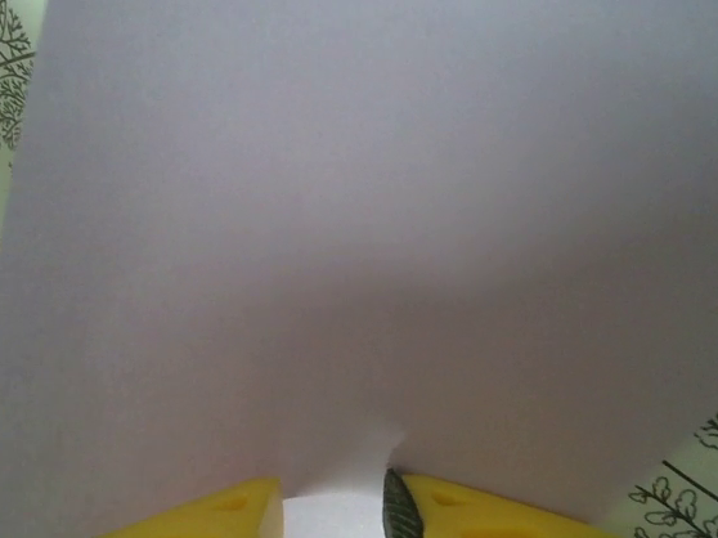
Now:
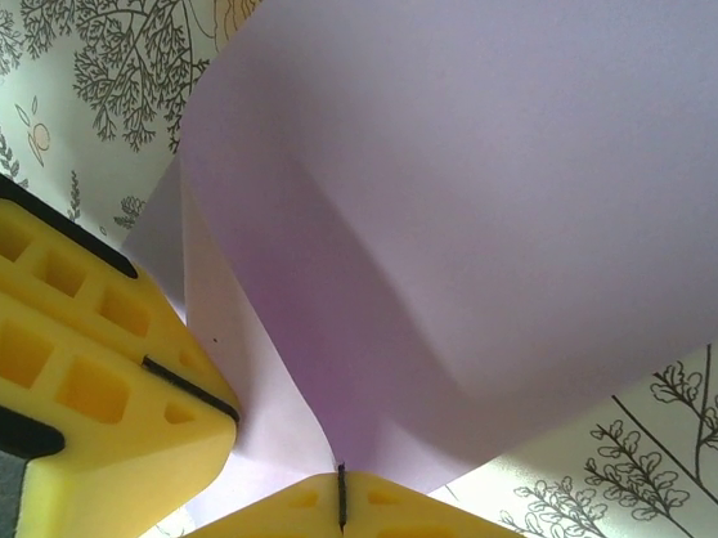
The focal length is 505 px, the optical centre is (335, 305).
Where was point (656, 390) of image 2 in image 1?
[703, 435]
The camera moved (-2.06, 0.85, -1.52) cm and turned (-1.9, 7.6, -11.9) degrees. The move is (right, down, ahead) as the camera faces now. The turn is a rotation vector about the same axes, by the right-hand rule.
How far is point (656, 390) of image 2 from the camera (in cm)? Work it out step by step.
In image 1: (703, 435)
Lens distortion: small
Corrected for the turn = (703, 435) rotated by (1.9, -7.6, 11.9) degrees = (578, 468)
Disparity in x = 578 − 656 = -78 px
Pixels from centre = 578 − 335 = 243 px
Depth = (focal length × move right − pixels from centre × move ahead) / disparity = (505 × (-2.06) − 243 × (-1.52)) / (-78) = (-1040.3 − (-369.36)) / (-78) = -670.94 / (-78) = 8.6 cm
